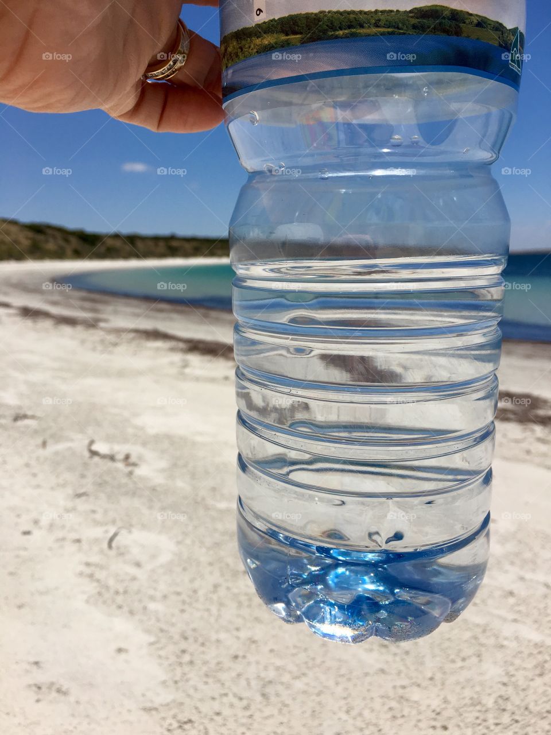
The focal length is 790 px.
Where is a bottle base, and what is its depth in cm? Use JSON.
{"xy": [363, 584], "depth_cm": 22.0}
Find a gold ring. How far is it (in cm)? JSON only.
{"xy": [171, 57], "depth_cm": 23.5}
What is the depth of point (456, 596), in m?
0.225
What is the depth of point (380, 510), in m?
0.221
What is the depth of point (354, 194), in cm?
20.6
